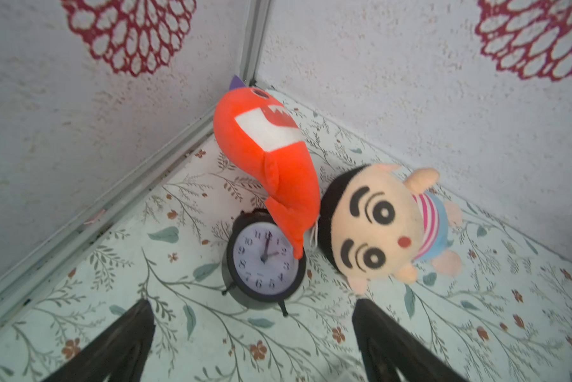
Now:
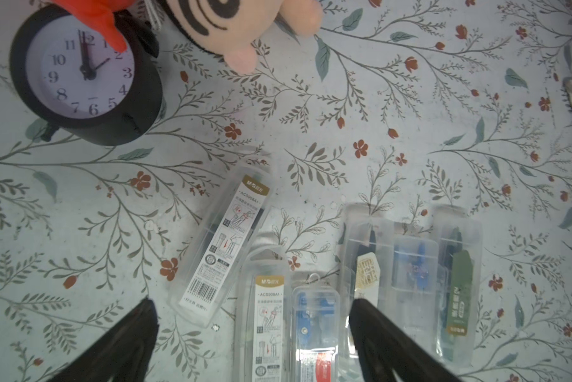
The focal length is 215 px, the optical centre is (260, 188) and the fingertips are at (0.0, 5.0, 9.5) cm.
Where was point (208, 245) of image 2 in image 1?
out of view
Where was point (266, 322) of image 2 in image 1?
out of view
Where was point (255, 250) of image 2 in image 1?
out of view
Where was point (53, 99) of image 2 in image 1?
[240, 267]
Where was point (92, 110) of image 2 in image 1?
[257, 283]
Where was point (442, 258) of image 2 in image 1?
out of view
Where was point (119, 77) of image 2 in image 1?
[280, 266]
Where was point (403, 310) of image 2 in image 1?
out of view
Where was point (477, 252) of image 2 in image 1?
out of view
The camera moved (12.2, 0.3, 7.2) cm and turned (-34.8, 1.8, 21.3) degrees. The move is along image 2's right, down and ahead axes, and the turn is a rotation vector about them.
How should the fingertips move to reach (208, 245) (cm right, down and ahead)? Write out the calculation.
Match in image 1: out of view, so can't triangulate
Depth by eye ≈ 18.0 cm
Right of the camera ≈ -4.4 cm
Down from the camera ≈ 4.4 cm
Offset = (right, down, depth) − fingertips = (-4.4, 4.4, 18.0) − (0.0, 5.0, 9.5) = (-4.4, -0.6, 8.5) cm
Between the fingers? no
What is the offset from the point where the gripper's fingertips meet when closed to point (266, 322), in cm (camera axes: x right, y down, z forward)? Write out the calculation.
Match in image 1: out of view, so can't triangulate
Depth by eye ≈ 17.5 cm
Right of the camera ≈ 0.5 cm
Down from the camera ≈ 10.2 cm
Offset = (right, down, depth) − fingertips = (0.5, 10.2, 17.5) − (0.0, 5.0, 9.5) = (0.5, 5.2, 8.0) cm
Between the fingers? no
